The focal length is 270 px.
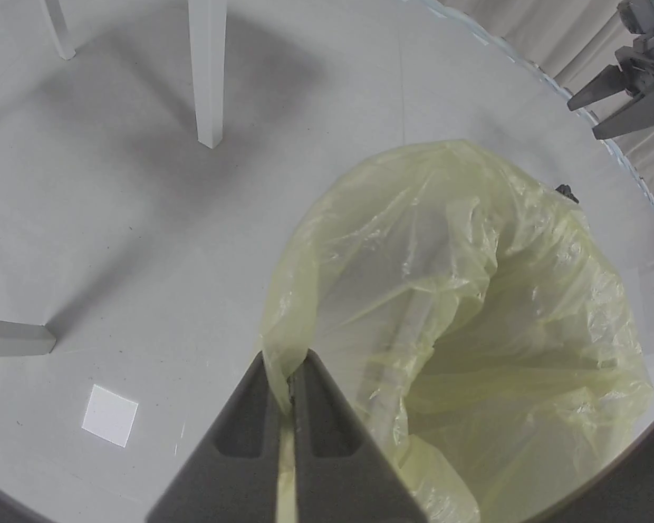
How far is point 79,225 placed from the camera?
24.8 cm

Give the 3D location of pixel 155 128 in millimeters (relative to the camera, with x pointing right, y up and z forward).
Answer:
(-241, 182, 306)

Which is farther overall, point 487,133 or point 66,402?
point 487,133

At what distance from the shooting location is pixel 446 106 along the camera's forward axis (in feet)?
1.785

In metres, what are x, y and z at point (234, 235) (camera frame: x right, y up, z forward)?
(-0.111, 0.029, 0.318)

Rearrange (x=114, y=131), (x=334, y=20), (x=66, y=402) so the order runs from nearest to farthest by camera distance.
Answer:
(x=66, y=402)
(x=114, y=131)
(x=334, y=20)

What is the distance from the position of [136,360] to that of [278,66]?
0.507 m

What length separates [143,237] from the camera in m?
0.277

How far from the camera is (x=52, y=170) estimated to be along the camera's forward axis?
24.0cm

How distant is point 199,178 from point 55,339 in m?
0.264

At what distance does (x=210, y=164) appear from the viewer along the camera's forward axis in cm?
32.5

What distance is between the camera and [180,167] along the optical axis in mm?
309

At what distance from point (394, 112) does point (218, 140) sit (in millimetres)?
341

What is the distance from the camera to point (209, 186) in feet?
1.045

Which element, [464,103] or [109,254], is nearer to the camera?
[109,254]

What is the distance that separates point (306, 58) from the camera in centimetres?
43.9

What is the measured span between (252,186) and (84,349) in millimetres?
286

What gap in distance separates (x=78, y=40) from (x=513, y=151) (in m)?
1.028

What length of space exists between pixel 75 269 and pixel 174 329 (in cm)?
14.2

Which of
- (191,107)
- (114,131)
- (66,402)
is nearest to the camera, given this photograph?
(66,402)

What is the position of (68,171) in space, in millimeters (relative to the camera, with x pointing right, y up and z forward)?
(-342, 106, 249)

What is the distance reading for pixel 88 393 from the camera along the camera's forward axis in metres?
0.219

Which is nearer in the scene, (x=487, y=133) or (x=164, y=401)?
(x=164, y=401)
